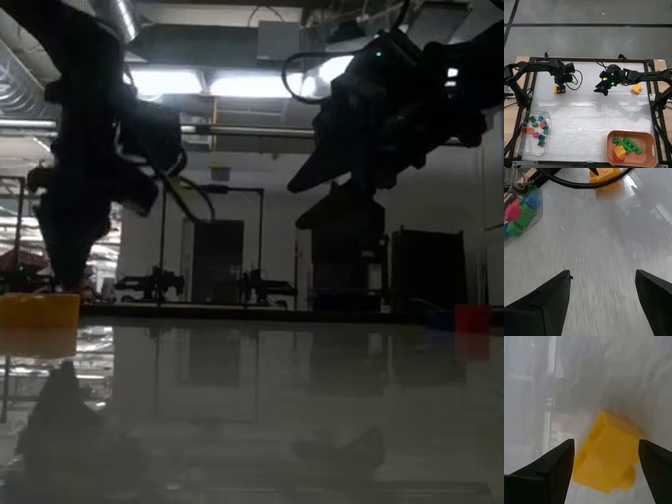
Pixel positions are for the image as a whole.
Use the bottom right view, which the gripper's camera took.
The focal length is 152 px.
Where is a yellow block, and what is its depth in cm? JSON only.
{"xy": [607, 452], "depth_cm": 12.2}
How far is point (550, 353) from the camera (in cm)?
12.5
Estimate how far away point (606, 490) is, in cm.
13.5
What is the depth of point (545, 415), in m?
0.15
